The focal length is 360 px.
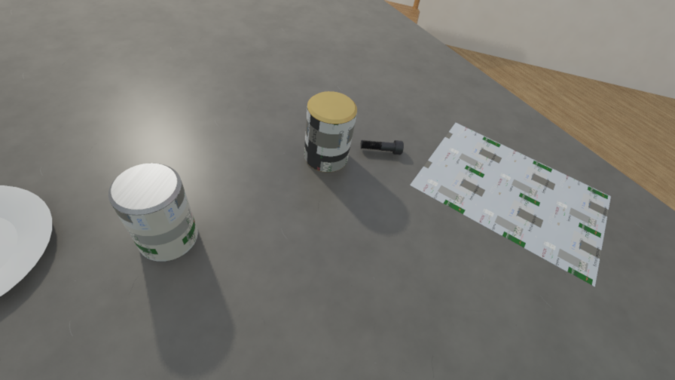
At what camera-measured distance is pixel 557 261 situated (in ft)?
1.731

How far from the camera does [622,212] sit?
1.994 feet

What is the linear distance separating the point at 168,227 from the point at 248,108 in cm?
32.5

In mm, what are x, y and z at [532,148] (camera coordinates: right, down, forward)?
(375, -79, 688)

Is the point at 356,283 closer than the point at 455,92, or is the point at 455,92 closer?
the point at 356,283

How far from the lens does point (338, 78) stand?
763mm

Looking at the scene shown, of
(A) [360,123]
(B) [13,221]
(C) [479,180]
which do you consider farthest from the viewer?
(A) [360,123]

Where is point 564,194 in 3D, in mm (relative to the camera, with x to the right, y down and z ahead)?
(393, 7, 619)

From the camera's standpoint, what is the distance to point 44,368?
36.8 centimetres

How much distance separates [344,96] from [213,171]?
0.235 m

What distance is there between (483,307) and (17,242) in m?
0.595

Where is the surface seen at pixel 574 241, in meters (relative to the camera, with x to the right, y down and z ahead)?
(0.368, 0.080, 0.555)

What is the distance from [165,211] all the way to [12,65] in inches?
22.15

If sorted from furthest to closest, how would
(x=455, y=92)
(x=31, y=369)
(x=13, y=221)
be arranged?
(x=455, y=92)
(x=13, y=221)
(x=31, y=369)

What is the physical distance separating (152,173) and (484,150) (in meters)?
0.554

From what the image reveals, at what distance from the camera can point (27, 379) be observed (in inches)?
14.17

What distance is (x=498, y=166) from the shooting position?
0.644 meters

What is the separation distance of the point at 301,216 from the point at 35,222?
341mm

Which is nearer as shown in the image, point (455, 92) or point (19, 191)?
point (19, 191)

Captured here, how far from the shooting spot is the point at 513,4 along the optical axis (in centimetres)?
237.3

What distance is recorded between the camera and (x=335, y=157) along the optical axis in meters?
0.558

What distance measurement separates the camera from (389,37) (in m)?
0.905

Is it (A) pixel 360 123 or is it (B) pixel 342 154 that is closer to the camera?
(B) pixel 342 154
